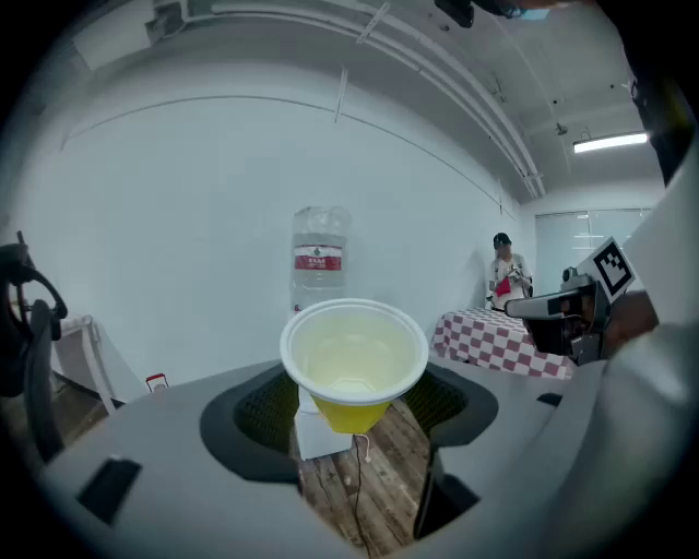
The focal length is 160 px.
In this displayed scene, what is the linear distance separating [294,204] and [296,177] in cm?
15.6

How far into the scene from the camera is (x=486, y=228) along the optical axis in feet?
4.916

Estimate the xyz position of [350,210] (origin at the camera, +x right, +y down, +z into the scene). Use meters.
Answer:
(0.001, -0.395, 0.899)

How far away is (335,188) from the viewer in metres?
0.857

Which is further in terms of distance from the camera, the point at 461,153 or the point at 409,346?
the point at 461,153

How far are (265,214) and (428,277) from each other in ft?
3.714

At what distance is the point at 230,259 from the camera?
2.246ft

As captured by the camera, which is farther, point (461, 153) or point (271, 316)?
point (461, 153)

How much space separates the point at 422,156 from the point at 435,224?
1.881 feet

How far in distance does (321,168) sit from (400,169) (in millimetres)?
570

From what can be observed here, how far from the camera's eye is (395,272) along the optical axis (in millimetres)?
1046

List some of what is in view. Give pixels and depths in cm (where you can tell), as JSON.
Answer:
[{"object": "person", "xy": [505, 268]}, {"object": "empty cup", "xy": [355, 355], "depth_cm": 9.1}]

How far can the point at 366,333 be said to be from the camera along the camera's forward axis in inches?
3.54

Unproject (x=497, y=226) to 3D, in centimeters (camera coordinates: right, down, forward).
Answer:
(187.3, -67.1, 162.9)

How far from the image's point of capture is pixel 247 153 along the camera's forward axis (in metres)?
0.650

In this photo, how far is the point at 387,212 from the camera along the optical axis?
0.991 meters

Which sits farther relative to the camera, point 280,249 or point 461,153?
point 461,153

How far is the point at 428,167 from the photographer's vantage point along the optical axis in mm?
1114
